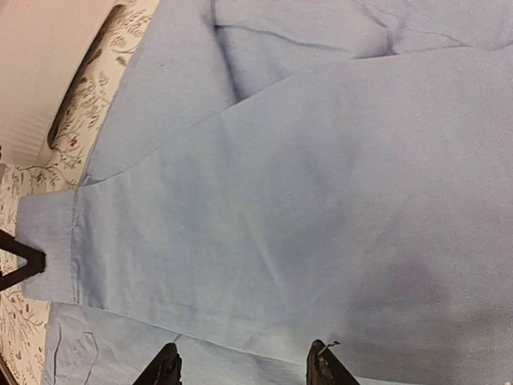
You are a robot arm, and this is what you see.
you're the gripper. is the cuff located at (45, 214) less than 50 centimeters from your fingertips?
Yes

